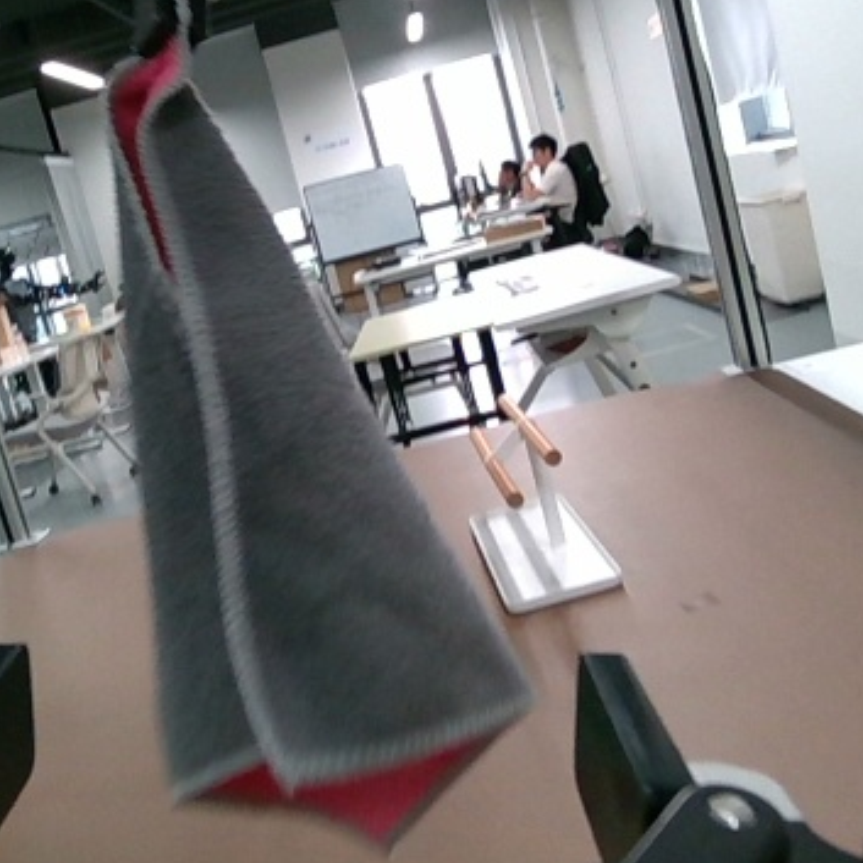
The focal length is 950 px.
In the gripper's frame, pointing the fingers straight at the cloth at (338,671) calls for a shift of 0.003 metres right and 0.029 metres down.
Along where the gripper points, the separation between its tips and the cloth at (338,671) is 0.059 metres.
